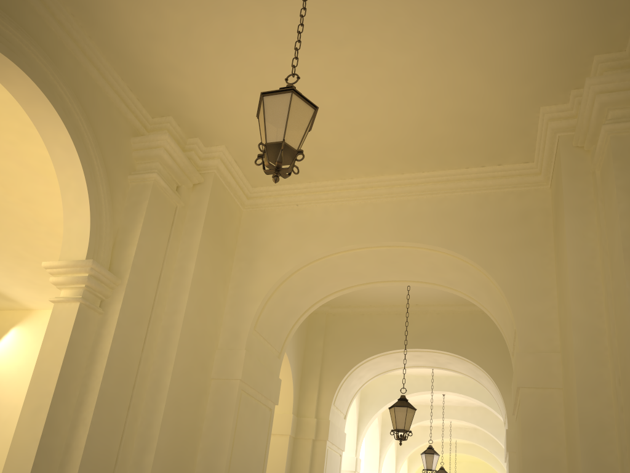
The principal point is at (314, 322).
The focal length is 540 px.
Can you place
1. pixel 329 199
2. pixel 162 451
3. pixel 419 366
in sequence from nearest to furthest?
pixel 162 451 < pixel 329 199 < pixel 419 366

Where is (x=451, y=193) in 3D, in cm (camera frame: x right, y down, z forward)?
(190, -181, 752)

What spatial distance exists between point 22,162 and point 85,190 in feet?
11.3

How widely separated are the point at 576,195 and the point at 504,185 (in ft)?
4.81

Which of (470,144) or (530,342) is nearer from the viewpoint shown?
(530,342)

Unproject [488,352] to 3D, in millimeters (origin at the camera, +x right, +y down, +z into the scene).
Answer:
(3573, 617, 11078)

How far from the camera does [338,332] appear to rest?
12228 mm

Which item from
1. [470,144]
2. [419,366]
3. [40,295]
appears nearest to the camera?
[470,144]

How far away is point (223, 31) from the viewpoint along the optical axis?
576 cm

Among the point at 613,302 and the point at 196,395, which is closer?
the point at 613,302

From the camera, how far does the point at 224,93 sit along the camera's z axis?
6593 mm

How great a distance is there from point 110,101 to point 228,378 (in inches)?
149

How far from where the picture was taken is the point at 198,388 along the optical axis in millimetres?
7164

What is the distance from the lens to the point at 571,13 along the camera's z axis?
5137 millimetres

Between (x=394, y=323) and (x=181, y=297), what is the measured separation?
6069 mm

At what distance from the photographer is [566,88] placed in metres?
5.95

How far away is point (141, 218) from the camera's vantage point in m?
6.62

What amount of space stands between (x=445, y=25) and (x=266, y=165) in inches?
115

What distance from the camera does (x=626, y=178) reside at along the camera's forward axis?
501 centimetres

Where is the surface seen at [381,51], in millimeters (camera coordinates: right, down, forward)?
(715, -2900, 5769)

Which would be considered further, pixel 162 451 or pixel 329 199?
pixel 329 199

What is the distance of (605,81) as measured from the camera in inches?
207

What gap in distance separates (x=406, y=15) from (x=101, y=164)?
3.73 meters
